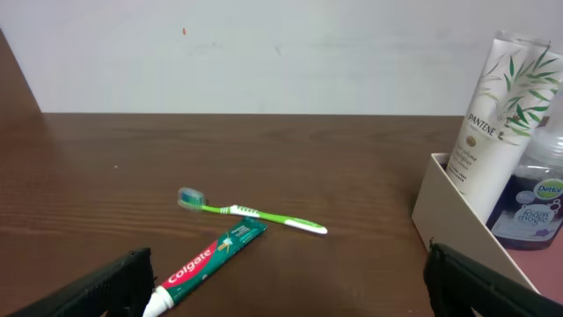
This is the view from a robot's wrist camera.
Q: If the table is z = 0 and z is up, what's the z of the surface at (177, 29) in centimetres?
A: Measured up from the table, the surface at (177, 29) is at 17.0 centimeters.
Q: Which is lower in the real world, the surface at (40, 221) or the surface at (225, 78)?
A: Of the surface at (40, 221) and the surface at (225, 78), the surface at (40, 221) is lower.
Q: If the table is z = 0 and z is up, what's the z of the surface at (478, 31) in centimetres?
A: The surface at (478, 31) is 16.8 centimeters above the table.
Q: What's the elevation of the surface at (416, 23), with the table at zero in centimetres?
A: Measured up from the table, the surface at (416, 23) is at 18.2 centimeters.
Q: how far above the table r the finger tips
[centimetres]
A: The tool tip's height over the table is 16.9 centimeters.
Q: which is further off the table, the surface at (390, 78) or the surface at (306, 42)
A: Of the surface at (390, 78) and the surface at (306, 42), the surface at (306, 42) is higher.
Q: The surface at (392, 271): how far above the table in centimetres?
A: The surface at (392, 271) is 0.0 centimeters above the table.
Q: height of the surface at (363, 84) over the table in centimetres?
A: Measured up from the table, the surface at (363, 84) is at 6.7 centimeters.
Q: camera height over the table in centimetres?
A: The camera is 24.8 centimeters above the table.
